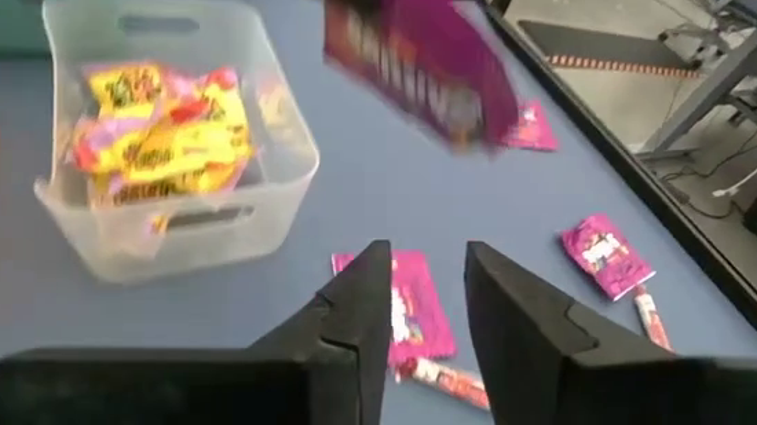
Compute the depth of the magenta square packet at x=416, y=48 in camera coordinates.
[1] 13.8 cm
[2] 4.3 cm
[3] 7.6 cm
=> 1
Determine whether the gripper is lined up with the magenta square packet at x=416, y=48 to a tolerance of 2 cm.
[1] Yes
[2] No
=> 2
